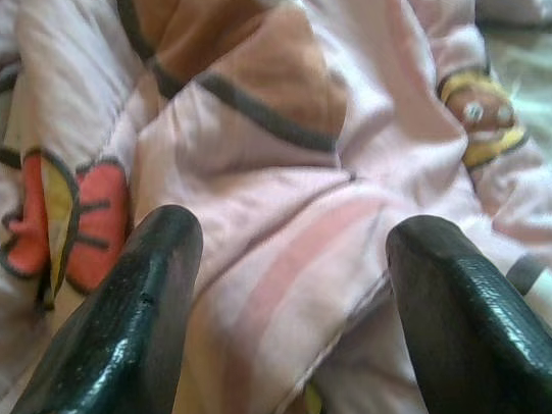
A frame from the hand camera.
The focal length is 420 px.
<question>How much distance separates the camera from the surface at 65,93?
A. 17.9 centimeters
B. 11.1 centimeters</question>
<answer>A.</answer>
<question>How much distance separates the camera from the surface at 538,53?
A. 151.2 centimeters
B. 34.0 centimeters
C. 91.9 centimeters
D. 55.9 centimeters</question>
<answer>B.</answer>
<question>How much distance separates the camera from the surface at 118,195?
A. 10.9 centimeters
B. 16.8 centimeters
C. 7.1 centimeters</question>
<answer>B.</answer>
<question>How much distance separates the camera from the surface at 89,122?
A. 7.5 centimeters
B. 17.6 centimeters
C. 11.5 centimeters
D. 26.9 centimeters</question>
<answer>B.</answer>
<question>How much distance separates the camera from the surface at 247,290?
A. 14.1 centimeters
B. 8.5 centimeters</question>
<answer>A.</answer>
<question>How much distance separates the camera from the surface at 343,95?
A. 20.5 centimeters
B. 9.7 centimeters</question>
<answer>A.</answer>
